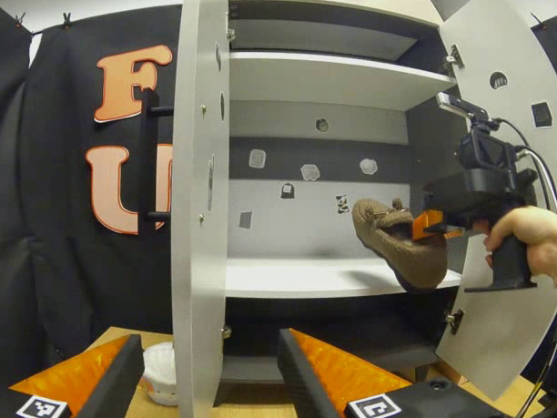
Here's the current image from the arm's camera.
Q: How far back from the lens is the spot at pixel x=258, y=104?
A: approximately 0.743 metres
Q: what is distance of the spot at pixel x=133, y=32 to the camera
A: approximately 0.851 metres
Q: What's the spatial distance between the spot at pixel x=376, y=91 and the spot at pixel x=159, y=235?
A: approximately 0.817 metres
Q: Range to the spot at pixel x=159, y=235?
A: approximately 0.901 metres
